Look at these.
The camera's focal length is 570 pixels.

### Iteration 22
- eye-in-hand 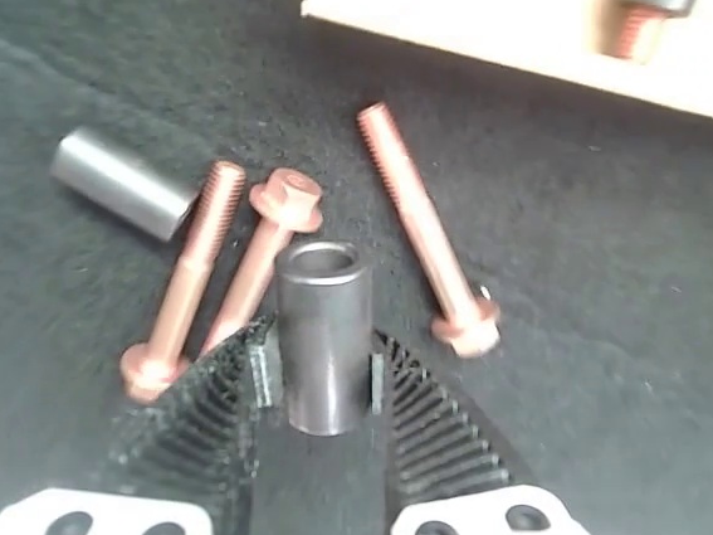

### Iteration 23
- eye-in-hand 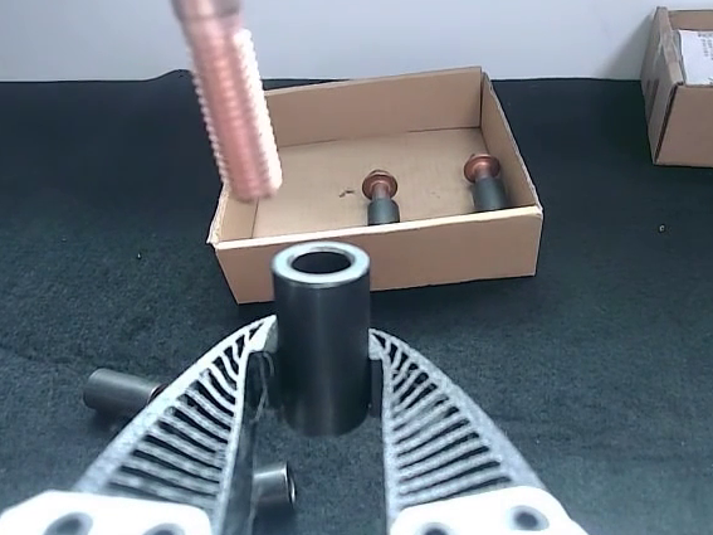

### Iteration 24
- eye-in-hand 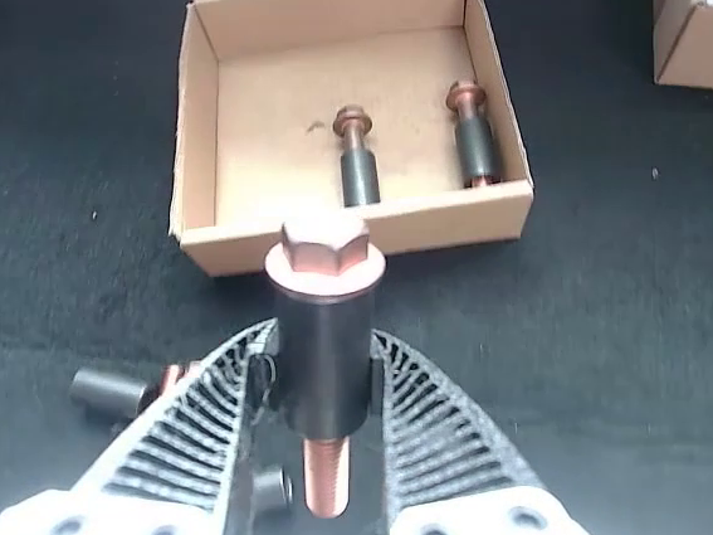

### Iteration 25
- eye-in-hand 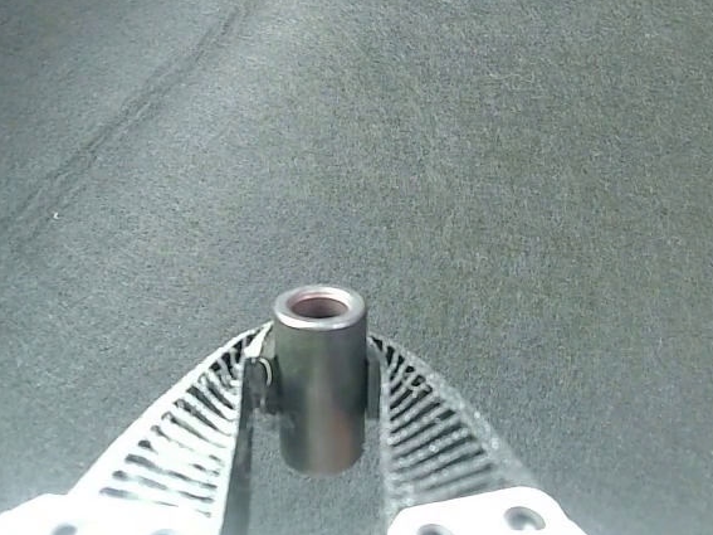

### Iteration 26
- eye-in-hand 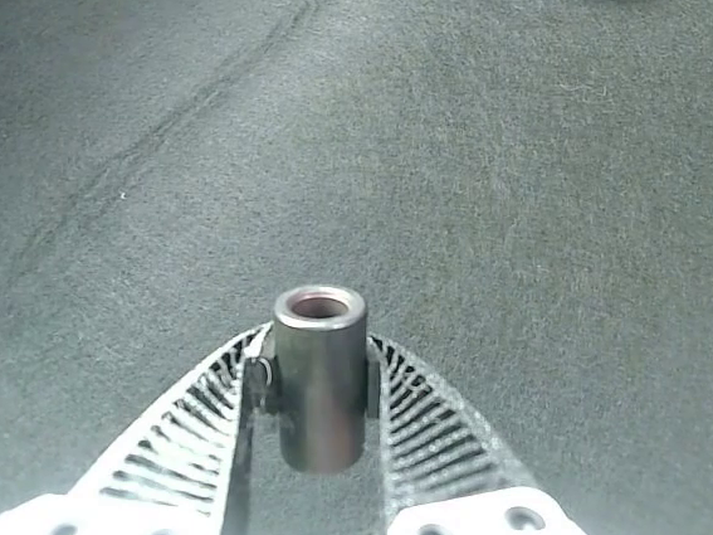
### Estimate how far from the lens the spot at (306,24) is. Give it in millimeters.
Approx. 289mm

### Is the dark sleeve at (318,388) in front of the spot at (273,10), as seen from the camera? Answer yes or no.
Yes

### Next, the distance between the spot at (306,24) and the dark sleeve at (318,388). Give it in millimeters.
Approx. 225mm

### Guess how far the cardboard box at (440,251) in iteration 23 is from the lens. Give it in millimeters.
Approx. 280mm

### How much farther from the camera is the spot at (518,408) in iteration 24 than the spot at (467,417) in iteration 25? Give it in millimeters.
145mm

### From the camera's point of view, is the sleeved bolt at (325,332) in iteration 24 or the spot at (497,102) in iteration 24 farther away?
The spot at (497,102) in iteration 24

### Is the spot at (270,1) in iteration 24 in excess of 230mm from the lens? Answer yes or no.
Yes

